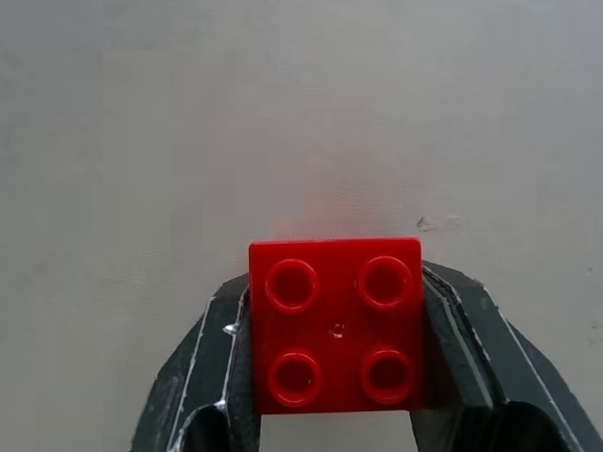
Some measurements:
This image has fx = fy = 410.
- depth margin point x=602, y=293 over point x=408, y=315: 37 mm
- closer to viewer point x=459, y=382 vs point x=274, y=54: point x=459, y=382
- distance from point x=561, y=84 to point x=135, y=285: 127 mm
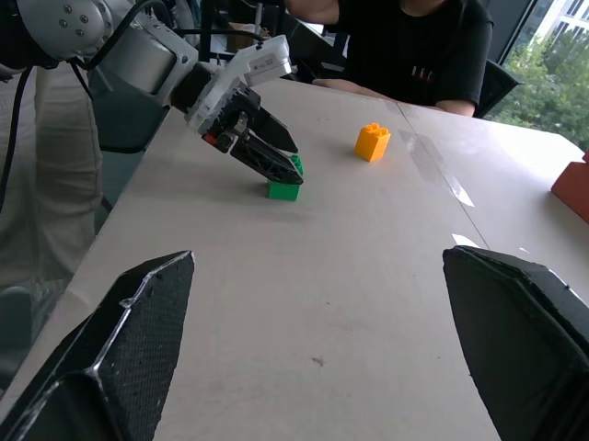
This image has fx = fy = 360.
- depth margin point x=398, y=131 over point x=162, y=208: 273 mm
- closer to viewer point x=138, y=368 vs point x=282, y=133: point x=138, y=368
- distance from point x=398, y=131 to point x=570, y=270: 318 mm
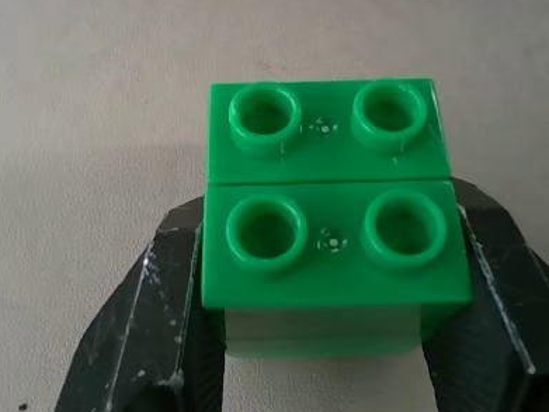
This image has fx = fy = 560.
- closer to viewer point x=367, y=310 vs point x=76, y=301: point x=367, y=310
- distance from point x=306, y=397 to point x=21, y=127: 81 mm
